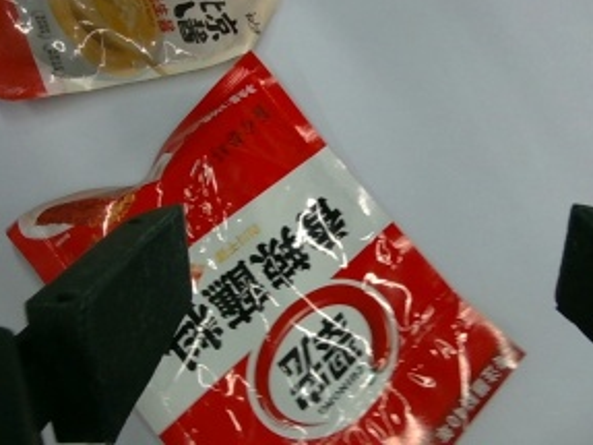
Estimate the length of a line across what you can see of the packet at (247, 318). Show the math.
Physical size ≈ 15.4 cm
Endpoints: (142, 415), (375, 203)
Apparent size = √((375 − 142)² + (415 − 203)²) = 315 px
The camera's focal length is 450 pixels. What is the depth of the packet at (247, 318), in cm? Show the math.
Distance = focal length × physical size / apparent size = 450 × 15.4 / 315 = 22.0 cm
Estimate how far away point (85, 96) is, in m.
0.238
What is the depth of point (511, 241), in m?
0.278
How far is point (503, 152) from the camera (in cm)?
29.6
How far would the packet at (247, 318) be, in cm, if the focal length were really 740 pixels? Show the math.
Distance = focal length × physical size / apparent size = 740 × 15.4 / 315 = 36.2 cm
